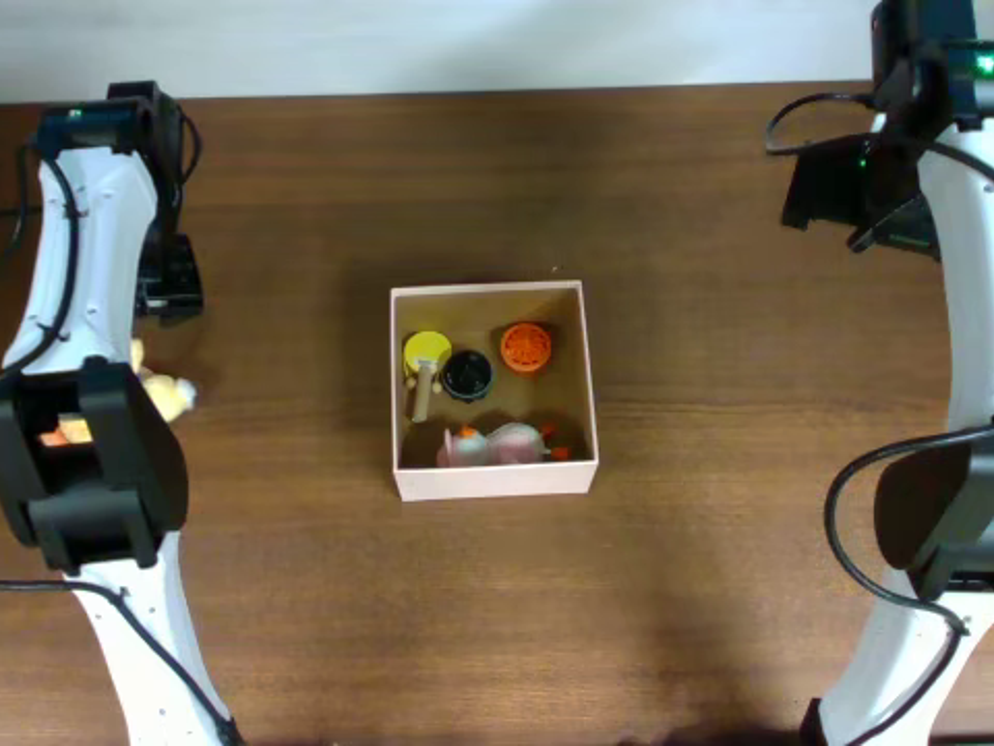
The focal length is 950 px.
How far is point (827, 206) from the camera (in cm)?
72.1
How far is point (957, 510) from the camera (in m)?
0.493
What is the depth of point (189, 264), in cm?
82.4
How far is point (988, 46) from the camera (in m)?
0.547
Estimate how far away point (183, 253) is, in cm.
82.7
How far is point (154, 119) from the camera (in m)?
0.661
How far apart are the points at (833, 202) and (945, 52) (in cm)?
18.7
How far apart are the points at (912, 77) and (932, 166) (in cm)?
5.3
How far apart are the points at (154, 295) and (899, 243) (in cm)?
60.1
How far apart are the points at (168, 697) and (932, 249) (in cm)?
63.7
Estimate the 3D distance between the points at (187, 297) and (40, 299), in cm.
24.4
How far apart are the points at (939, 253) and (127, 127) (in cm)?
60.0
